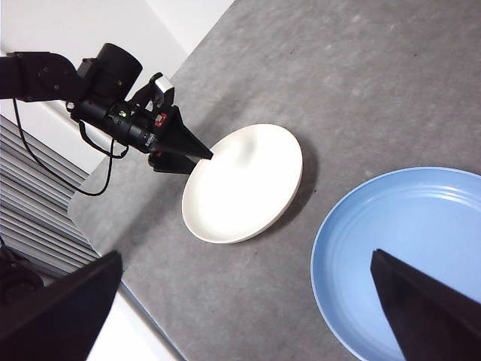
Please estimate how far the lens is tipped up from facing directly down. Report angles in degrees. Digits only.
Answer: 47
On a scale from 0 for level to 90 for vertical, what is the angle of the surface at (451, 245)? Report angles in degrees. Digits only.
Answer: 5
